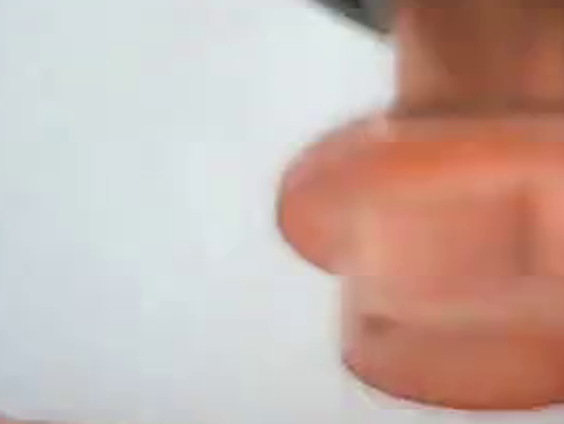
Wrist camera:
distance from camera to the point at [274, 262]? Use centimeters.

13.8 cm

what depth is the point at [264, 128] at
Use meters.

0.130 m

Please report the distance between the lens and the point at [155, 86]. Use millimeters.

125 mm

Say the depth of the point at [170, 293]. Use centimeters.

13.7 cm

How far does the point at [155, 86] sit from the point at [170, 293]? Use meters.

0.031 m

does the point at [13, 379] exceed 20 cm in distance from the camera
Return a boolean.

false

